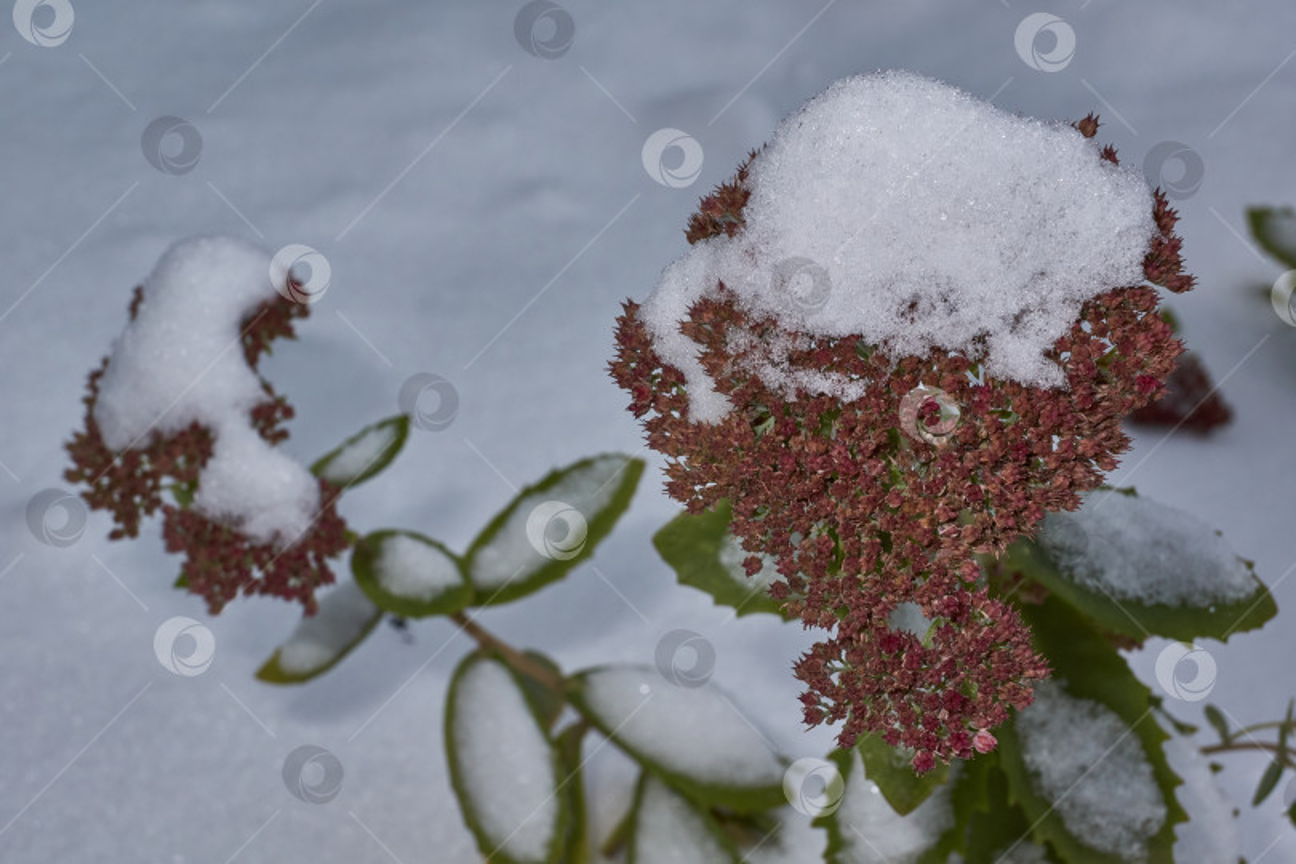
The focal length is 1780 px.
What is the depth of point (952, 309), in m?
0.316
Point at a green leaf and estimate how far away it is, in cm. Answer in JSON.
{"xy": [1136, 554], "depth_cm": 38.0}
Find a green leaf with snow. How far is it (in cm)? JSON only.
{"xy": [1144, 570], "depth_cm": 37.8}
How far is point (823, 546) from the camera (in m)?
0.321
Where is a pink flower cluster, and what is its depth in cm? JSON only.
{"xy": [898, 487], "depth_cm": 32.1}
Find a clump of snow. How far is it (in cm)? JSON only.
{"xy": [916, 236], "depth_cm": 31.7}
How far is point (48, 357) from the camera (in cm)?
56.4
